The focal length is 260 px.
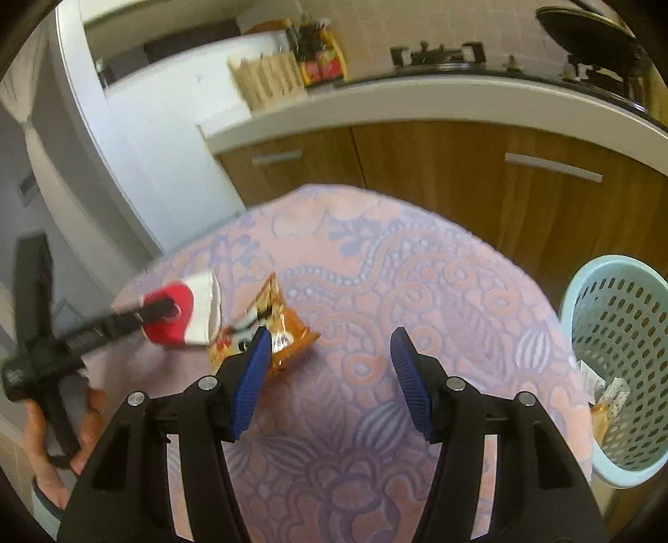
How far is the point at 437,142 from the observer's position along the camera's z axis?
290 mm

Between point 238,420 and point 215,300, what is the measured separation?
0.540 ft

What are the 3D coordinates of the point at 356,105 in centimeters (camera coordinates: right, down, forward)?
(3.3, -22.9, 30.0)

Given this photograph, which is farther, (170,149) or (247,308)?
(170,149)

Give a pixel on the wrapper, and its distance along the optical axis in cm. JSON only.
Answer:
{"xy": [284, 330], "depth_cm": 15.5}

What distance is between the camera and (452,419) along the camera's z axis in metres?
0.062

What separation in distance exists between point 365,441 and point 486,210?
1.132ft

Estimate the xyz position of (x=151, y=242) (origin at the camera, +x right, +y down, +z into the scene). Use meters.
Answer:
(-0.456, -0.075, 0.525)

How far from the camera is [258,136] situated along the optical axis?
1.434ft

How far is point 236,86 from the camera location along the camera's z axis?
533 mm

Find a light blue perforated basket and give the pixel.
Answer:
(618, 368)

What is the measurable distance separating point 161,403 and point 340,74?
937 millimetres

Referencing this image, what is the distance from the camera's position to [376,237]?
0.218m

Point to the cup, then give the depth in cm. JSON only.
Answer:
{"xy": [184, 313], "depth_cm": 19.0}

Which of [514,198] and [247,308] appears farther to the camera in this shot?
[514,198]

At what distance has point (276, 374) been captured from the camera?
0.158m

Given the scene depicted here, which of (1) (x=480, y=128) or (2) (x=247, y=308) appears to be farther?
(1) (x=480, y=128)

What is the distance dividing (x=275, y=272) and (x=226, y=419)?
0.568ft

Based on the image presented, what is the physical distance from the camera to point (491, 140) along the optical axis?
0.243 metres

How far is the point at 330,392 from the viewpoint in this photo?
0.460 feet
